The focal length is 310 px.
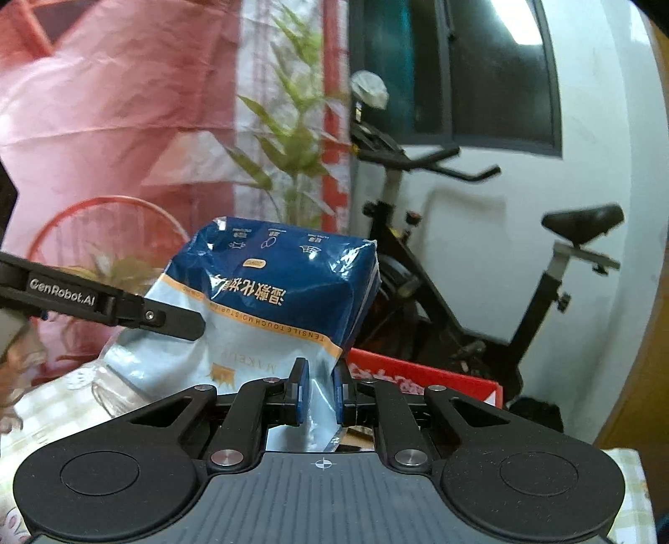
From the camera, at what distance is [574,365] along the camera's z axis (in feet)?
2.695

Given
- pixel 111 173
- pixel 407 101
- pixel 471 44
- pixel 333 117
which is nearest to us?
pixel 111 173

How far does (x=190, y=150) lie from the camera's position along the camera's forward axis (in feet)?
1.950

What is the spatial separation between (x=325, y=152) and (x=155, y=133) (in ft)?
1.602

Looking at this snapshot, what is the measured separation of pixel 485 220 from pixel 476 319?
1.249 feet

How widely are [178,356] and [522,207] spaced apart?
1.126 meters

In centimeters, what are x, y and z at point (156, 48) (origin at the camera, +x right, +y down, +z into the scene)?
(-35.4, -52.5, 44.7)

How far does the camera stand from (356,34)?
1.286 metres

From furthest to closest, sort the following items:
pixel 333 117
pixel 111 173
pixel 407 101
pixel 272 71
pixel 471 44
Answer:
pixel 407 101 > pixel 471 44 > pixel 333 117 > pixel 272 71 > pixel 111 173

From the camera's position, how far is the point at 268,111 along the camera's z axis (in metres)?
0.692

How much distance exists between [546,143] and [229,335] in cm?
126.5

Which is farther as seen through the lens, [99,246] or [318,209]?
[318,209]

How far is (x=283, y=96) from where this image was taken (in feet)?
2.308

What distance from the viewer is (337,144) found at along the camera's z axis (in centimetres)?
86.6

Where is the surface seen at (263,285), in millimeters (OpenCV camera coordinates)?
(-29, -3, 158)

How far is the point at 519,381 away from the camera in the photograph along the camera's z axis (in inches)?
31.51

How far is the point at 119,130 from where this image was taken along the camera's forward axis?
0.470 metres

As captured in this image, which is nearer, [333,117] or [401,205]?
[333,117]

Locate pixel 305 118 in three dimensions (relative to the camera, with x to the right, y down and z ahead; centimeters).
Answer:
(-4.0, -48.0, 76.8)

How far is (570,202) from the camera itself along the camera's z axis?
758 mm

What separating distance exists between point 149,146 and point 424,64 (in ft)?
4.389

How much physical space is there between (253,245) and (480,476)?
0.160 metres

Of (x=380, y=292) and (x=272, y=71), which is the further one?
(x=380, y=292)
